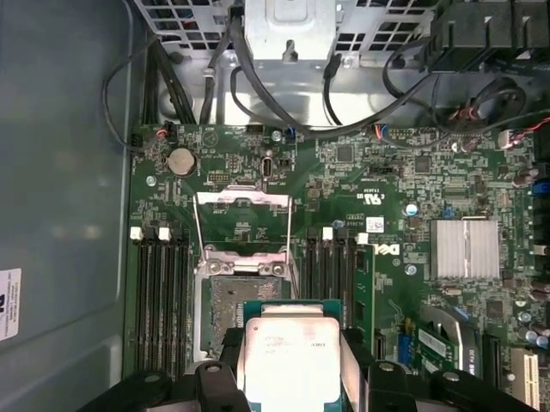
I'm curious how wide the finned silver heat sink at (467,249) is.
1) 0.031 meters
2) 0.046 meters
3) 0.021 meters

2)

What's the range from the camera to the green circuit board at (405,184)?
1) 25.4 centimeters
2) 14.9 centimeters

1)

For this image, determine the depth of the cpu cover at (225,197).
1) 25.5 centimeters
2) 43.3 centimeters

1)

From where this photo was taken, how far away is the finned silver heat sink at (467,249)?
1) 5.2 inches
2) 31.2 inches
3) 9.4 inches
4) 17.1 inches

3)

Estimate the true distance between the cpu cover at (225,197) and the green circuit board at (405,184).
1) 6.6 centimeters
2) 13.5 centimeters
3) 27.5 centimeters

2)

